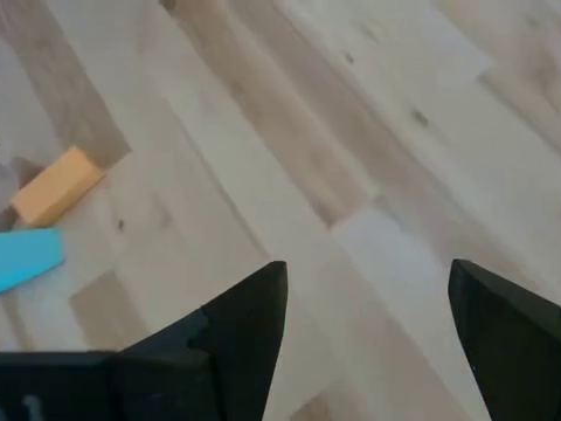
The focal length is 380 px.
Looking at the image, is the orange block at (60, 186) situated on the gripper's left or right? Tell me briefly. -> left
Where does the light blue block at (23, 257) sit, left or right, with respect to the gripper? Tell me briefly. -> Left, I think.
How far should I advance the hand so its fingertips are level with the orange block at (60, 186)? Tell me briefly. -> About 170 mm.
I want to know how far the light blue block at (23, 257) is from the camera. Tell me briefly. -> Looks like 261 mm.
